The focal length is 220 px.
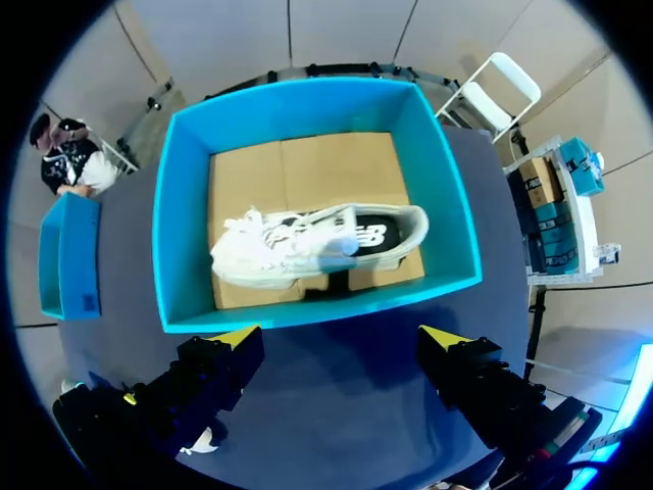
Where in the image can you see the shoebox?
(317, 306)

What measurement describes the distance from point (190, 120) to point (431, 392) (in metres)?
0.629

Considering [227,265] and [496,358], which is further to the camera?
[227,265]

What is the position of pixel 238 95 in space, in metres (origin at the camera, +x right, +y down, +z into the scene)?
(-0.140, -0.212, 0.211)

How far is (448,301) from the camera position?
1.148 feet

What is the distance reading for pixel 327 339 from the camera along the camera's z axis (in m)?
0.321

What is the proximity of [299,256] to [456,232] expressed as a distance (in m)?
0.195

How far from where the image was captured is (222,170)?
1.071 feet

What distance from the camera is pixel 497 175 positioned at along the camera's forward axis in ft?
1.328

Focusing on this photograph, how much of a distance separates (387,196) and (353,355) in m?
0.274

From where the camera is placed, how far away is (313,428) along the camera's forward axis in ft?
0.971

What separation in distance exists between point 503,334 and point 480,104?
4.461ft

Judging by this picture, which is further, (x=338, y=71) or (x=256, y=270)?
(x=338, y=71)

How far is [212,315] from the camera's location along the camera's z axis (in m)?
0.238

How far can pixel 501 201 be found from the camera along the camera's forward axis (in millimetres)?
395

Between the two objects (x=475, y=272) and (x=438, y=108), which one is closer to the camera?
(x=475, y=272)

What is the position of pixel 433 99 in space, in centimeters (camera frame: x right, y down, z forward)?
(80.4, -132.1, 140.4)

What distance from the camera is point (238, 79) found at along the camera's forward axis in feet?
3.398
